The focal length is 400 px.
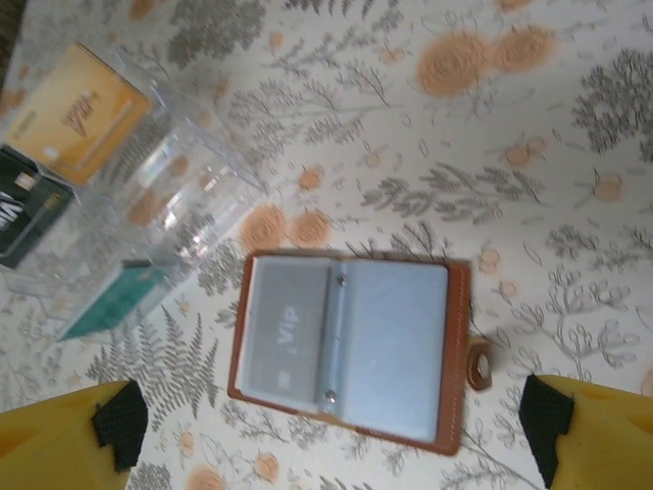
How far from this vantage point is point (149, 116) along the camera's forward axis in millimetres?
390

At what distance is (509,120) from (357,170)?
98mm

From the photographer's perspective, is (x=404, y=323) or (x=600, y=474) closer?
(x=600, y=474)

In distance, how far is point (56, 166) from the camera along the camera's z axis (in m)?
0.29

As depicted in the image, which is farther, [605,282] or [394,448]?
[394,448]

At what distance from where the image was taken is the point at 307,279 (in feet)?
0.86

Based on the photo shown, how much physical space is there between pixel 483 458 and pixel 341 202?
0.565 ft

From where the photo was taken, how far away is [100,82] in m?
0.26

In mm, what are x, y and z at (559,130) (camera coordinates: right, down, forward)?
(128, -64, 219)

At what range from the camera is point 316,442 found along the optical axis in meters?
0.25

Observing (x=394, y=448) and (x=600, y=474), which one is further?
(x=394, y=448)

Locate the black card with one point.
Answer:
(26, 209)

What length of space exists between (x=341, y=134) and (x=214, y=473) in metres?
0.26

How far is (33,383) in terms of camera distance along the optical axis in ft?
1.31

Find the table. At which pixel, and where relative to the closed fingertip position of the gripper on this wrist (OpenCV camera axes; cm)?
(531,204), offset (11.0, -5.8, 12.6)

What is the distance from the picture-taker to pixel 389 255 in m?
0.25

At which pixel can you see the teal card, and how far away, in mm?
(117, 301), 314 mm

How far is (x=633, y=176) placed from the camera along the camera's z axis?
20.0 cm

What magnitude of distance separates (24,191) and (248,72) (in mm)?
195

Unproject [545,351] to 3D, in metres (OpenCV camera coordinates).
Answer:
(0.111, 0.055, 0.203)
